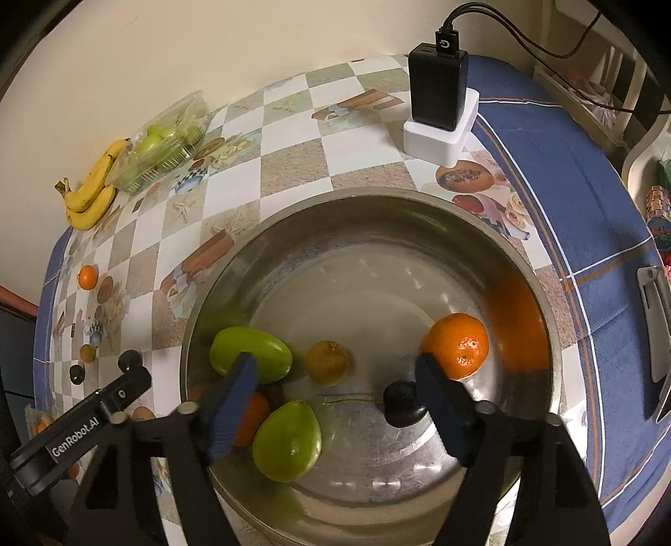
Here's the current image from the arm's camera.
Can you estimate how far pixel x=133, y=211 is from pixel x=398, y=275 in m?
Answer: 0.372 metres
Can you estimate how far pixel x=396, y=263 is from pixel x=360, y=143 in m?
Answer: 0.132 metres
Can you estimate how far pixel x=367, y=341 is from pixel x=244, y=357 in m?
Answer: 0.081 metres
